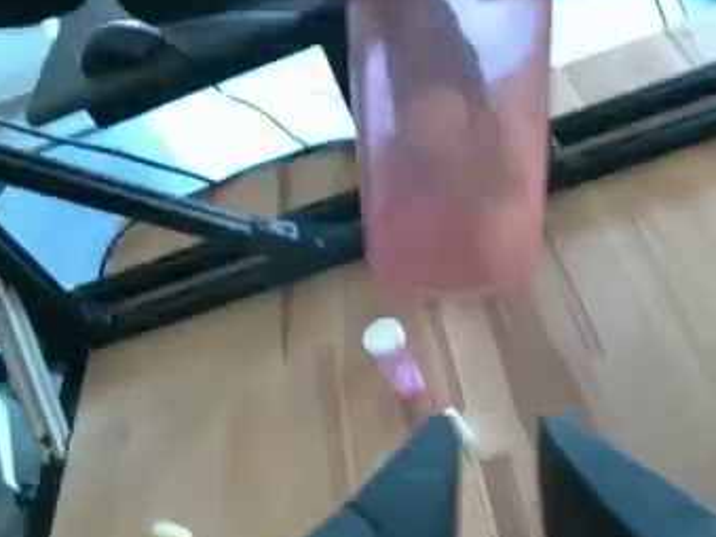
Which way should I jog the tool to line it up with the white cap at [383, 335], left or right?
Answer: left
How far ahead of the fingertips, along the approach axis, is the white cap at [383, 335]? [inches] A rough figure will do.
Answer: 13
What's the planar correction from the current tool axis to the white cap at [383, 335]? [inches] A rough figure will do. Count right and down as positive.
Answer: [-2, 4]
